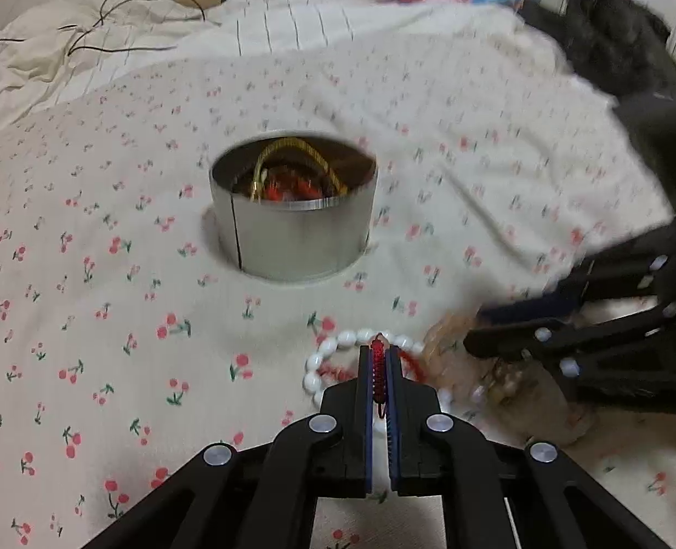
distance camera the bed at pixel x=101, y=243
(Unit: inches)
7.6
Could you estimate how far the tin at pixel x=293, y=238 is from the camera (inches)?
6.6
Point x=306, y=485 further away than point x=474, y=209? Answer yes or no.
No.
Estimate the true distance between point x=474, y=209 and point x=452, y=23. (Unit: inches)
26.7
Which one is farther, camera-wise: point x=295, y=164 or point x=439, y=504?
point x=295, y=164
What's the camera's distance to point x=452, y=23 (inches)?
23.7
